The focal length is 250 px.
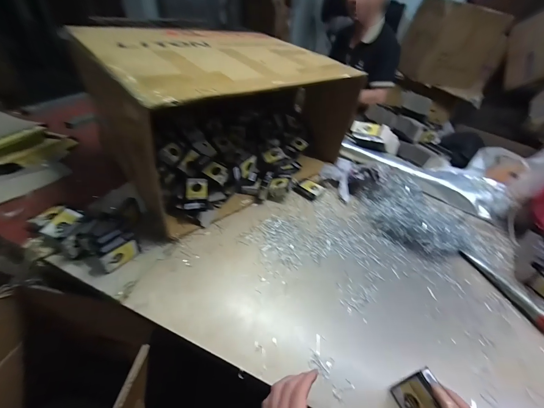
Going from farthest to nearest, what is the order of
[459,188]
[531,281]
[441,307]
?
1. [459,188]
2. [531,281]
3. [441,307]

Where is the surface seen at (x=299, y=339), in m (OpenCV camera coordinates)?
(0.048, 0.233, 0.425)

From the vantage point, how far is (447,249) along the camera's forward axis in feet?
1.92

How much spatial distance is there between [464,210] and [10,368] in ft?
3.85

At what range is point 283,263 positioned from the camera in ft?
1.78

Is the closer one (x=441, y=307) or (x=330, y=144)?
(x=441, y=307)

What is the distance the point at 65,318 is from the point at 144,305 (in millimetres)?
288

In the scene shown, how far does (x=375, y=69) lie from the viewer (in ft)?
3.94

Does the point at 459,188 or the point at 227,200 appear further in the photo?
the point at 459,188

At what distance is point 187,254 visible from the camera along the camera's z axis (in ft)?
1.74

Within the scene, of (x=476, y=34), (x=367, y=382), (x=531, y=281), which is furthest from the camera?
(x=476, y=34)

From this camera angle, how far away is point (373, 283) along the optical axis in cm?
52.7

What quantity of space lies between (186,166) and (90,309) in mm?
411

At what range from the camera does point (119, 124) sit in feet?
2.19

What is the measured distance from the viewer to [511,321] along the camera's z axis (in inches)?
19.18

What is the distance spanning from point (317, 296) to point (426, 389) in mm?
207

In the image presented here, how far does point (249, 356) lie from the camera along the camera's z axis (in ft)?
1.29

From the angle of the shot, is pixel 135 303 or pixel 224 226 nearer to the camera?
pixel 135 303

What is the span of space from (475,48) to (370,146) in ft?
4.67

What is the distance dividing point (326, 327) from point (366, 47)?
4.204 feet

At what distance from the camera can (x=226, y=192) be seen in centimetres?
64.3

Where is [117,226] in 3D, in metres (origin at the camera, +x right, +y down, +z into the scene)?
(-0.314, 0.045, 0.503)

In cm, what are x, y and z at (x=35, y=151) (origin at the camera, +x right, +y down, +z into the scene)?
(-66.4, -14.6, 69.3)
